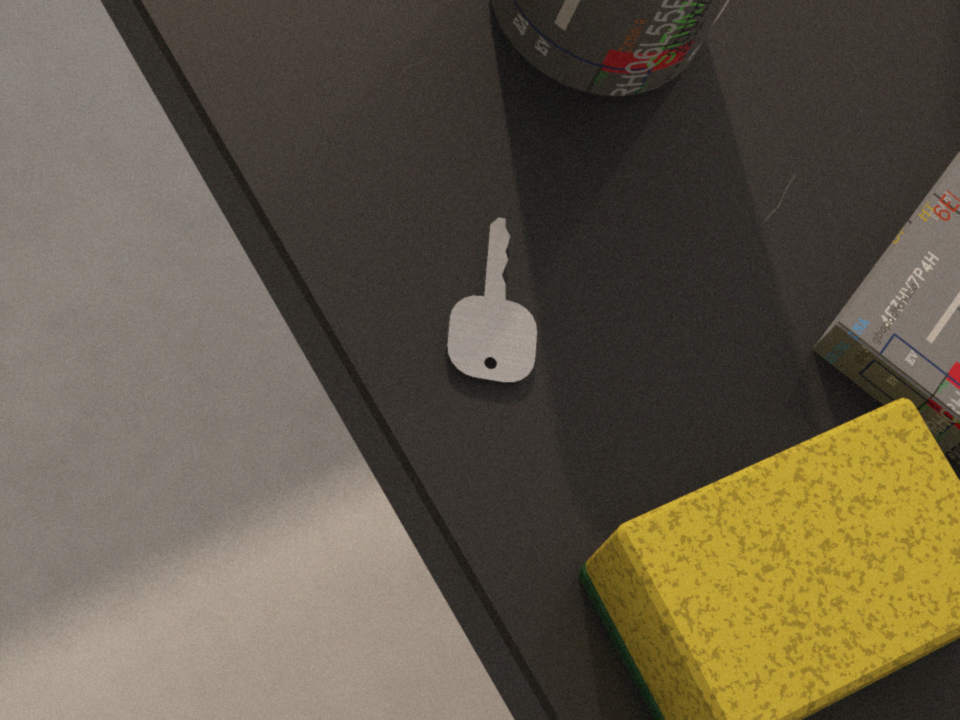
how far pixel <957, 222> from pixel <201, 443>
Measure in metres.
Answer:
0.68 m.
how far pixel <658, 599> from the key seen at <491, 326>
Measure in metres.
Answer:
0.11 m.
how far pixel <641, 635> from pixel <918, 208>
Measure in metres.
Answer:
0.19 m.
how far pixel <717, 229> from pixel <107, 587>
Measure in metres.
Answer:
0.64 m.
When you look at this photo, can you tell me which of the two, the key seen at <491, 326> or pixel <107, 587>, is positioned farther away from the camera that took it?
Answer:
Pixel <107, 587>.
